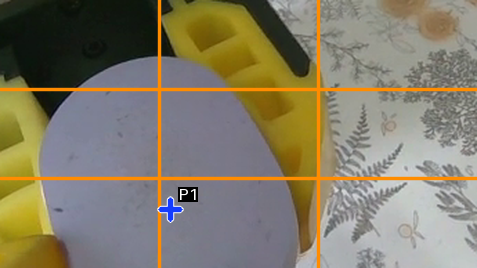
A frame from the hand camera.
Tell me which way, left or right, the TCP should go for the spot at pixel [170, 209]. left
